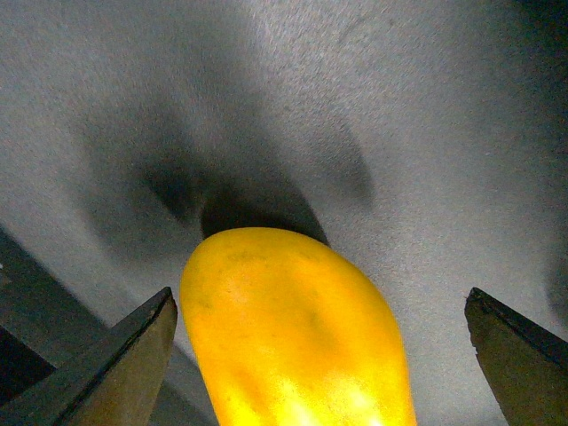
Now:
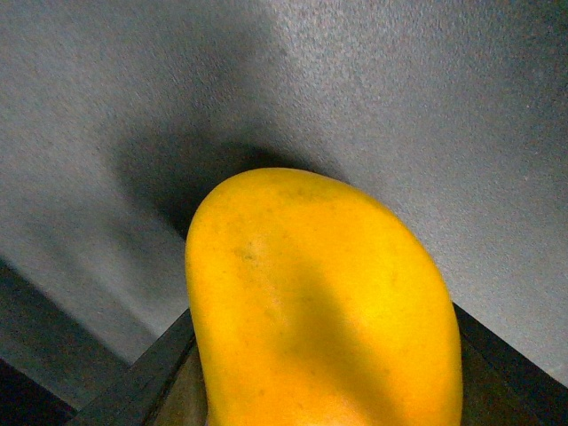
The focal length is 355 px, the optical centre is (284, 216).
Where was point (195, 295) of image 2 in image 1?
moved
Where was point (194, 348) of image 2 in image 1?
on the gripper
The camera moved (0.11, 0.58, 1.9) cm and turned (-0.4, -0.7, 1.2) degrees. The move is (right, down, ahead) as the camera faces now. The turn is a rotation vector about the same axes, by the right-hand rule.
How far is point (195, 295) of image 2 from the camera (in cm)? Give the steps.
Same point in image 1: it moved, so can't triangulate
Estimated depth ≈ 7.3 cm
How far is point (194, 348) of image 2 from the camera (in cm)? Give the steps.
Same point in image 1: it moves with the camera, so can't triangulate
Estimated depth ≈ 7.4 cm
